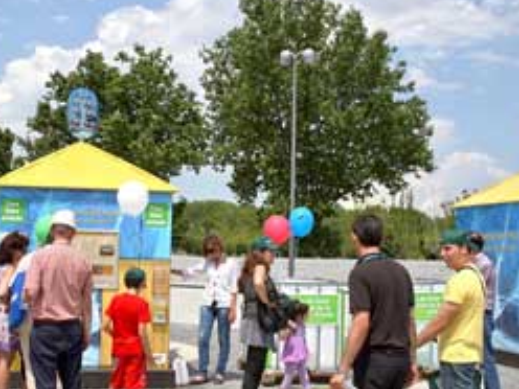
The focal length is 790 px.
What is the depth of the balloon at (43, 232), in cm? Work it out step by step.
Opposite edges: (43, 214), (42, 246)
True span ~ 31.4 cm
Span in the image = sqrt((43 - 42)**2 + (246 - 214)**2) = 32 px
Distance from the camera = focal length * true span / span in the image = 790 * 31.4 / 32 = 775.2 cm
